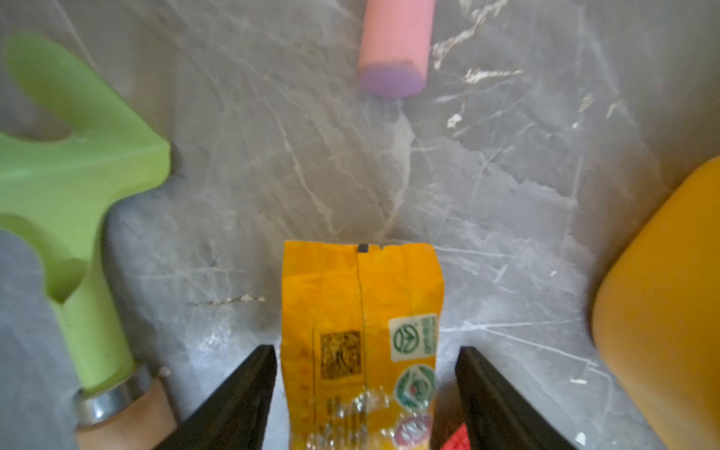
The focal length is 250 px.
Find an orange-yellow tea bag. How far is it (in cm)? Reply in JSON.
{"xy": [361, 294], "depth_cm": 8.5}
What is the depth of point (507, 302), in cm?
13.4
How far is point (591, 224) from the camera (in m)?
0.139
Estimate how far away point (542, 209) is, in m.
0.131
